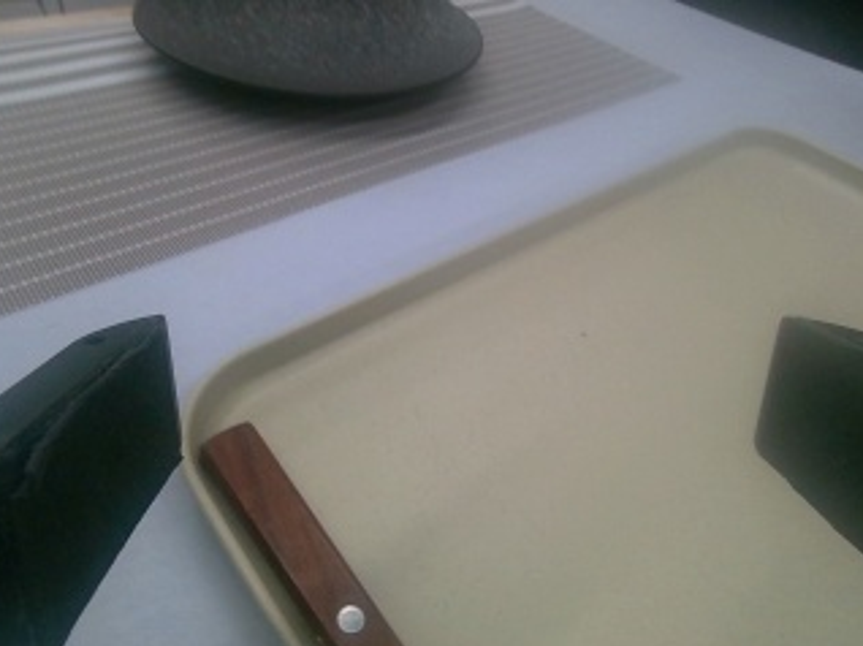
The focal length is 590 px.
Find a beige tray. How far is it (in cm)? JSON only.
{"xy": [503, 416], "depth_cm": 19.2}
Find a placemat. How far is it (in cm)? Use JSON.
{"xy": [90, 161], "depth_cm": 26.5}
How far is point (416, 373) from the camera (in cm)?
19.9
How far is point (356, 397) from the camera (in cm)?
18.9
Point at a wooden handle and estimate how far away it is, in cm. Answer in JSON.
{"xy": [237, 462], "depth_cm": 15.7}
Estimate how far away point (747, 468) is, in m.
0.190
